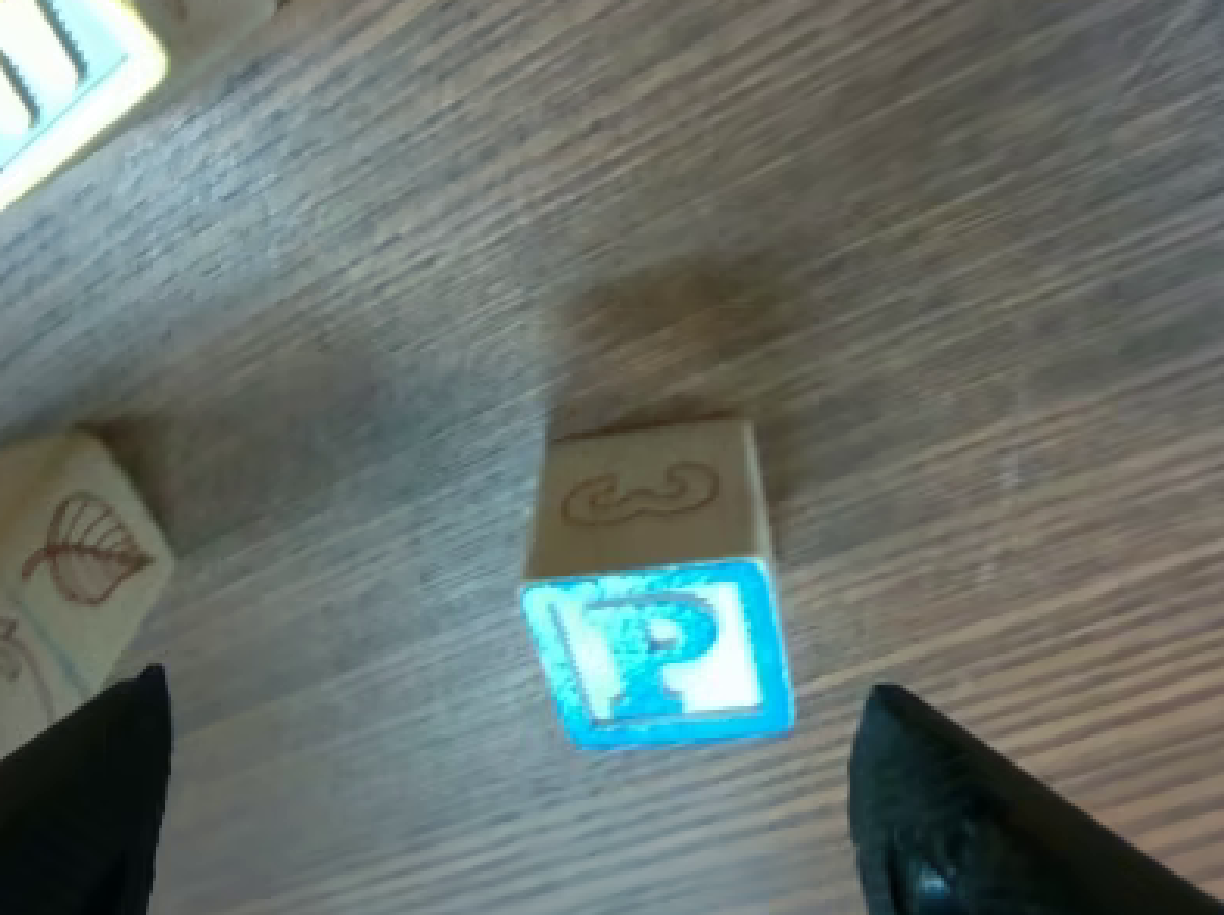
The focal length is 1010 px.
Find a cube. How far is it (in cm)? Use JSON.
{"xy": [649, 595], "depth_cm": 11.9}
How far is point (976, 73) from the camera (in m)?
0.11
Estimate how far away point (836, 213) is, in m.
0.12
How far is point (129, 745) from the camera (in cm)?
8.6
